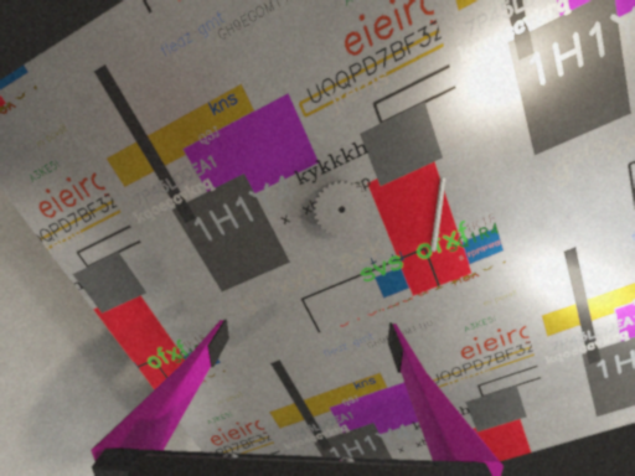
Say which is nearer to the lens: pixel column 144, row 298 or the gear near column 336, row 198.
the gear near column 336, row 198
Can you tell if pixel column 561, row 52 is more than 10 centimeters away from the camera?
yep
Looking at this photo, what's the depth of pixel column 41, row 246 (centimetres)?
45 centimeters
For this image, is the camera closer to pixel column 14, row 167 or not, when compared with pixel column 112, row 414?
yep
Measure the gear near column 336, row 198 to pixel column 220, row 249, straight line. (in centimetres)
14 centimeters
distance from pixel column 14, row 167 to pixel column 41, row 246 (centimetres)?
29 centimeters
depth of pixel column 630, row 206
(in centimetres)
25 centimeters
